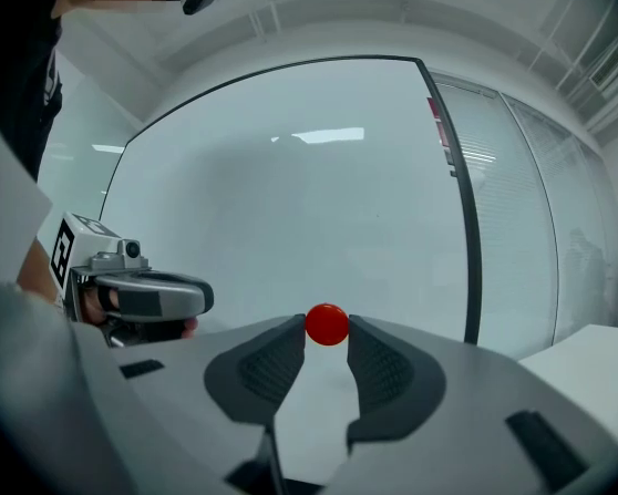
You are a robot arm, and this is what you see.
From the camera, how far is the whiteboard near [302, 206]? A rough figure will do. 23 centimeters
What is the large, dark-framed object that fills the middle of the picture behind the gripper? A whiteboard.
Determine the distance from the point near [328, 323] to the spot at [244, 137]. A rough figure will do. 34 centimeters
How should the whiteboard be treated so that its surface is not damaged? Its surface should be touched gently, without scraping the hard gripper against it.
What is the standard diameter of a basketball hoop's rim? The rim of a standard basketball hoop has an inner diameter of 18 inches, or approximately 46 centimetres.
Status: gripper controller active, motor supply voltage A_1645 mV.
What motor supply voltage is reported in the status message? A_1645 mV.
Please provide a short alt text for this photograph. A gripper holds a small round red object in front of a large whiteboard.
